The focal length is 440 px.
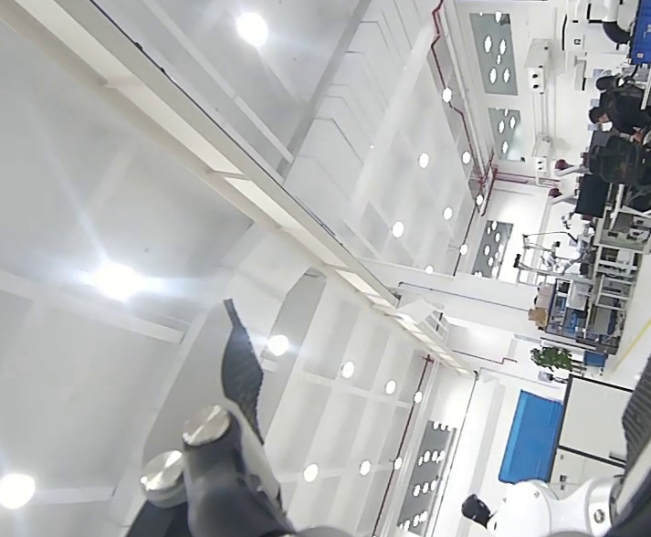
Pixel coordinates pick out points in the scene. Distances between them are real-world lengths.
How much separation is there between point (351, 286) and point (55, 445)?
10.523ft

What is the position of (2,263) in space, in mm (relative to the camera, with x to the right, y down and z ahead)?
(-2082, -36, 3211)

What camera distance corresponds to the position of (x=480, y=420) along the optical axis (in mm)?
6251

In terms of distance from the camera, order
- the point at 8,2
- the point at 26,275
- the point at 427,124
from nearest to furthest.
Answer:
1. the point at 8,2
2. the point at 26,275
3. the point at 427,124

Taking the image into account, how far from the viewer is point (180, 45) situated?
3828 mm

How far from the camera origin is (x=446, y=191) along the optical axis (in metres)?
7.263

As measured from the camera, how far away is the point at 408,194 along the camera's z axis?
6.502 meters

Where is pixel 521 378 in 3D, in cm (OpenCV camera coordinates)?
(300.7, 168.9, 623.6)

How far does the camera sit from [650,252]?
5103 millimetres

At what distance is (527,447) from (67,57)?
11.828ft

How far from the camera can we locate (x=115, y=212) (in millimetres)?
3692

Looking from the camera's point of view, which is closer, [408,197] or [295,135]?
[295,135]

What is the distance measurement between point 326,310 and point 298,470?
76.11 inches

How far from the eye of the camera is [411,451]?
656.0 cm

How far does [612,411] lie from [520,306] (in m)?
3.821

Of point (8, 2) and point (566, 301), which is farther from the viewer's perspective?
point (566, 301)

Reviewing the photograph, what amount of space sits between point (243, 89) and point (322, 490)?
15.674ft

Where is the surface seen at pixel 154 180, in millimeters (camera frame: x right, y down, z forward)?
(-1356, -724, 3880)

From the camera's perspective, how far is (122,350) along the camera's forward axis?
12.658 feet

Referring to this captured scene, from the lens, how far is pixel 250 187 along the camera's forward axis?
13.114 ft

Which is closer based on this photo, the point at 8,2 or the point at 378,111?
the point at 8,2

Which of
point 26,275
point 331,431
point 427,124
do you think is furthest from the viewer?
point 427,124

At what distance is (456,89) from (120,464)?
266.12 inches
